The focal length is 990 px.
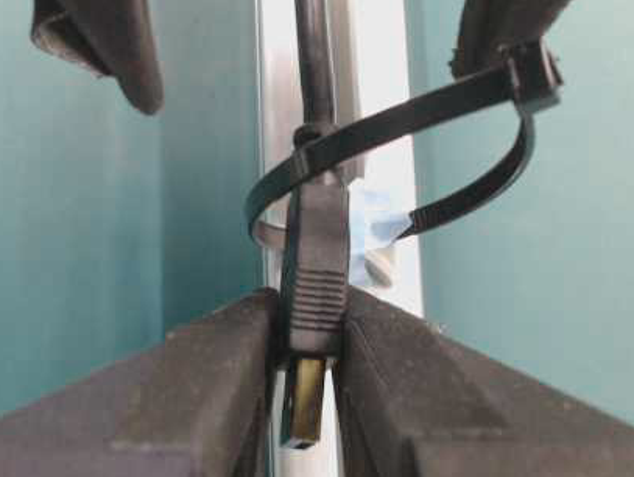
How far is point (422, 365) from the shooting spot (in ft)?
0.345

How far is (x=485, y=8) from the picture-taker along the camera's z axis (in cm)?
13.2

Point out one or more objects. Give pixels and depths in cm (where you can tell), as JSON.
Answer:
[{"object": "silver frame bar", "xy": [376, 84], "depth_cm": 21.3}, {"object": "wire", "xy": [309, 98]}]

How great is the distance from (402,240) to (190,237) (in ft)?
0.156

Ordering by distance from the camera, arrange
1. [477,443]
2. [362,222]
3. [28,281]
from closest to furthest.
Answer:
1. [477,443]
2. [362,222]
3. [28,281]

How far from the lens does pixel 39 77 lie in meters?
0.217

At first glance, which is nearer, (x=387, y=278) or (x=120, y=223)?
(x=387, y=278)

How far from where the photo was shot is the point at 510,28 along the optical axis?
0.131m

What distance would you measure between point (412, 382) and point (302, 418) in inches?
1.77

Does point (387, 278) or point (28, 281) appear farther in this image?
point (28, 281)

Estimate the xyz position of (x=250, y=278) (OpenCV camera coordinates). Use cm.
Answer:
(-1.4, 0.9, 21.3)

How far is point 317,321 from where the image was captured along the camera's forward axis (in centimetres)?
13.8

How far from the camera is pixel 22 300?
0.675 feet

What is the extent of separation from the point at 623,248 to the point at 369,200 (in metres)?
0.073

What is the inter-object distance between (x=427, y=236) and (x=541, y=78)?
0.328 ft

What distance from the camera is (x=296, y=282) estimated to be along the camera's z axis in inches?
5.53

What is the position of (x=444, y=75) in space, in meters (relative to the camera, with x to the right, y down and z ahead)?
(0.029, -0.037, 0.231)

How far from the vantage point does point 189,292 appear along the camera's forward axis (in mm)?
211
